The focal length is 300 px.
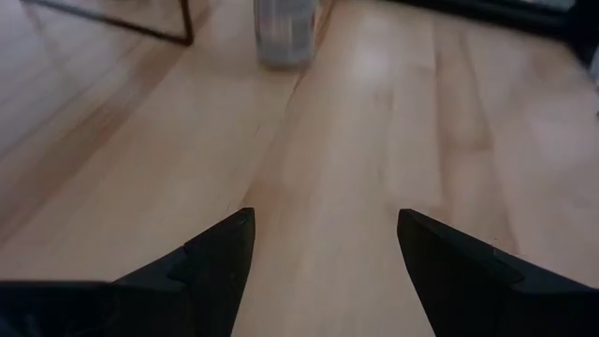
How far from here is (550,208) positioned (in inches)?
8.93

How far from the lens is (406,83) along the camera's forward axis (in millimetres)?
308

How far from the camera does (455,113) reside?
0.29 meters

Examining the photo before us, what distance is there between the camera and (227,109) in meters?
0.25

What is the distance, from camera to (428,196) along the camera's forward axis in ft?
0.72

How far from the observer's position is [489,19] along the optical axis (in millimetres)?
429

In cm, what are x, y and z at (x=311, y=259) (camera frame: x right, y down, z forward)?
(0.6, 5.2, 17.9)

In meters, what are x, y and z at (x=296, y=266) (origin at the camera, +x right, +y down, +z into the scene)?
(-0.003, 0.055, 0.175)

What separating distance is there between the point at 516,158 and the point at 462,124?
0.170ft

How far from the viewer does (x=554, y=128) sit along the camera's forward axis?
0.29 m

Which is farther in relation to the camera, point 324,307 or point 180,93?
point 180,93

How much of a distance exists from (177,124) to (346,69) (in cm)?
17.6

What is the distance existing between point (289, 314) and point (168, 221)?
90 mm

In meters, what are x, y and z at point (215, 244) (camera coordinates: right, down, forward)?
(-0.021, 0.018, 0.075)

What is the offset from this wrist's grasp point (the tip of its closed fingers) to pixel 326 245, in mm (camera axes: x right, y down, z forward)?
(5, 26, 76)

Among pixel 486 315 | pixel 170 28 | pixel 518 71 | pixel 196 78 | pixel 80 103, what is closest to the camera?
pixel 486 315

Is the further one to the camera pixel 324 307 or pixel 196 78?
pixel 196 78

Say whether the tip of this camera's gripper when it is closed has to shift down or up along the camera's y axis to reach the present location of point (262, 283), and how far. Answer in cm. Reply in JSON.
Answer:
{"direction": "down", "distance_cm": 4.3}

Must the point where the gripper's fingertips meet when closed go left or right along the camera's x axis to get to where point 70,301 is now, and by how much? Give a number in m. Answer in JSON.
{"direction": "left", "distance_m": 0.037}

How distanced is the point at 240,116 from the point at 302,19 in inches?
4.21

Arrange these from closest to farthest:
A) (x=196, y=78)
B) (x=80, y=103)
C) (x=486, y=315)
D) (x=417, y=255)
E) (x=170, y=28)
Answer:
(x=486, y=315) → (x=417, y=255) → (x=80, y=103) → (x=196, y=78) → (x=170, y=28)

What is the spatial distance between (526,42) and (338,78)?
30.2 cm

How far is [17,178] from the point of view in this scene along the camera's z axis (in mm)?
188

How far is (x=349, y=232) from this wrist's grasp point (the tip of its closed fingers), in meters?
0.09

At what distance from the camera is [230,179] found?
0.21 m

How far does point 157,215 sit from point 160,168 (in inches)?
1.49

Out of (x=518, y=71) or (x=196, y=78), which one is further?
(x=518, y=71)
